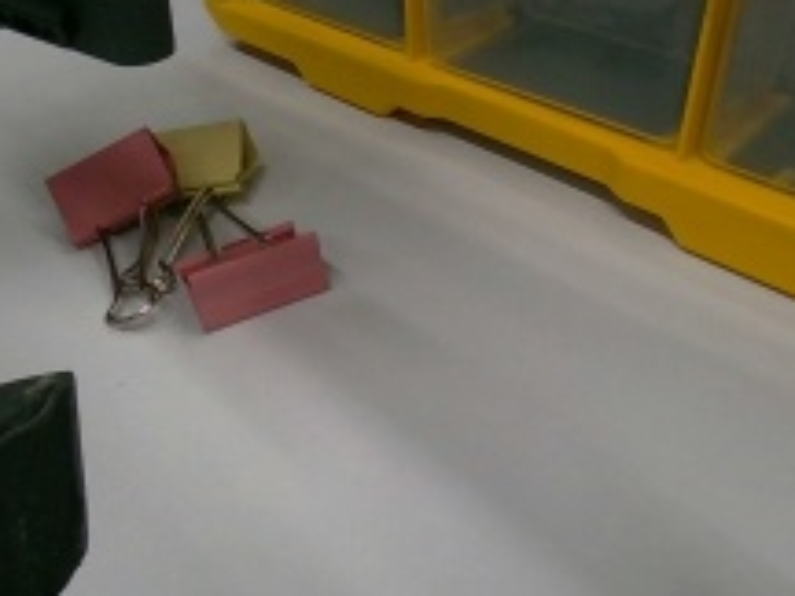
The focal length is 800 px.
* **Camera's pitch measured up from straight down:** 50°
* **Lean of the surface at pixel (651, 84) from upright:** 1°
